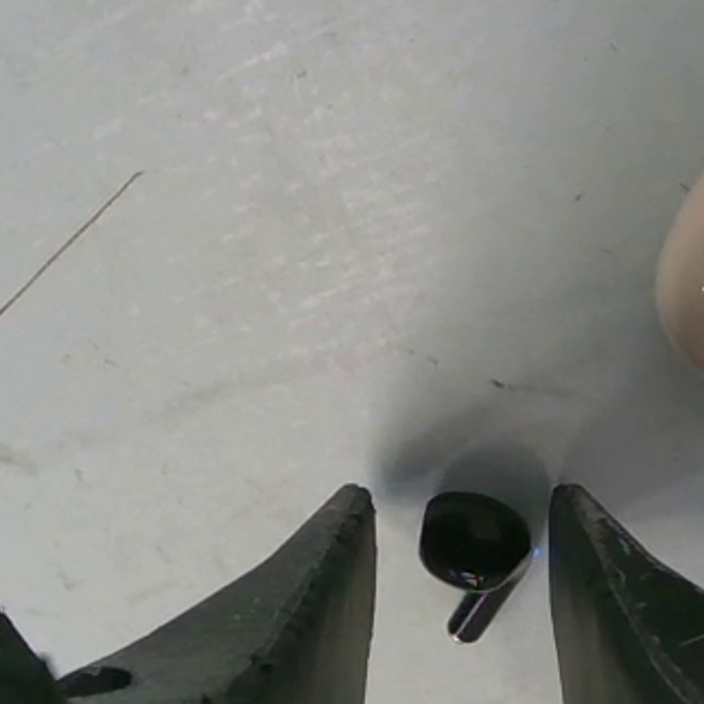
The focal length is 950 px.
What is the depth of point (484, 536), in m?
0.148
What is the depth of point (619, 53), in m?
0.117
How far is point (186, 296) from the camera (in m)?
0.143
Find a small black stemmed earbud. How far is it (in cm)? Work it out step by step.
Pixel: (477, 536)
Endpoints: (422, 532), (511, 592)
Apparent span = sqrt((511 - 422)^2 + (592 - 532)^2) = 107 px
Physical span ≈ 1.8 cm
Depth = focal length * physical span / apparent span = 950 * 1.8 / 107 = 16.0 cm
